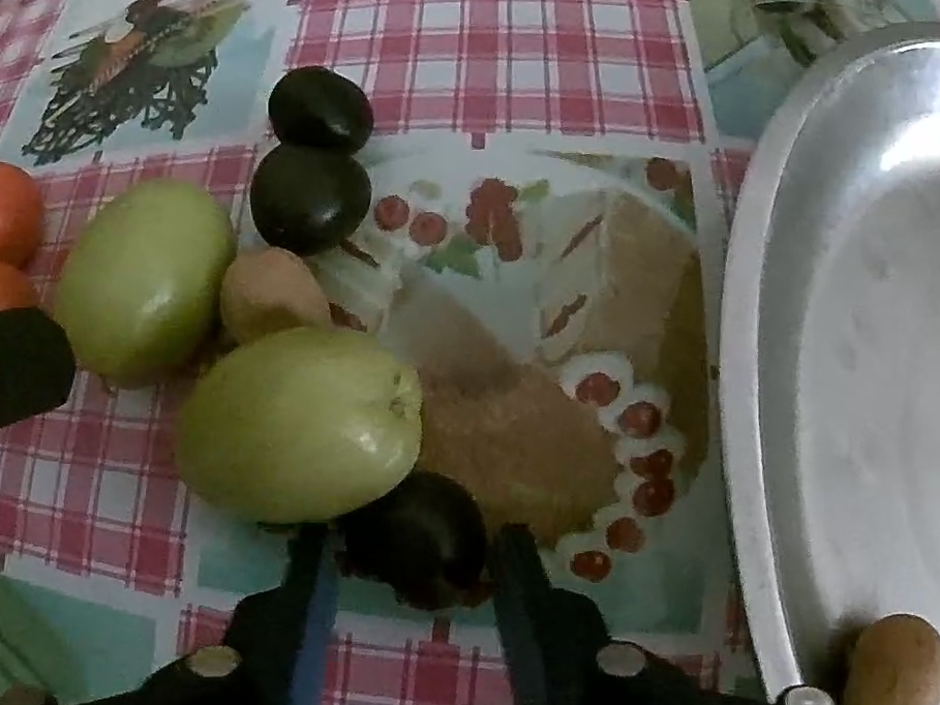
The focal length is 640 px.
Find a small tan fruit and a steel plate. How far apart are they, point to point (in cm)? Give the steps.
Small tan fruit: at (269, 292), depth ≈ 13.1 cm
Steel plate: at (930, 446), depth ≈ 11.7 cm
Offset in the image plane ≈ 16.2 cm
Depth offset = 13.1 − 11.7 = 1.4 cm
Straight-line distance = √(offset in the image plane² + depth offset²) = √(16.2² + 1.4²) = 16.3 cm
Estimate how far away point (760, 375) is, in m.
0.10
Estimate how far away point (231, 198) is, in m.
0.17
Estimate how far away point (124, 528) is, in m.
0.15
